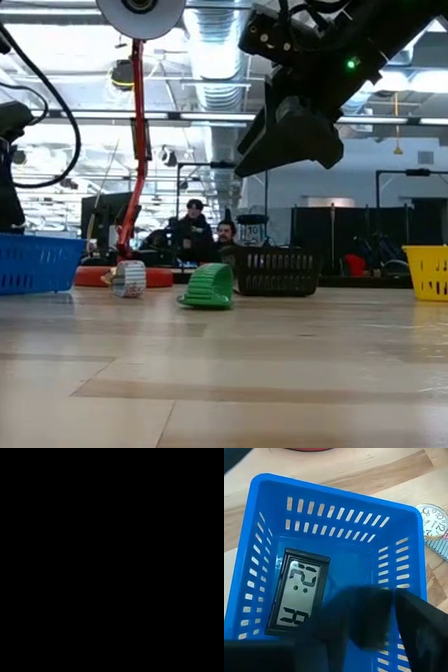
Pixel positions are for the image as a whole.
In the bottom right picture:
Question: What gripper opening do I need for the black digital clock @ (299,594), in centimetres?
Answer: 3.2 centimetres.

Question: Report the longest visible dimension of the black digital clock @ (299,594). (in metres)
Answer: 0.055 metres.

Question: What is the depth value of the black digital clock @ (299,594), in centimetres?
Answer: 14.1 centimetres.

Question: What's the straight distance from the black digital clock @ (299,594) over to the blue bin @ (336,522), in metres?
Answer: 0.059 metres.

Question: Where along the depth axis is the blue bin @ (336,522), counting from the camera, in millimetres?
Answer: 152 millimetres.

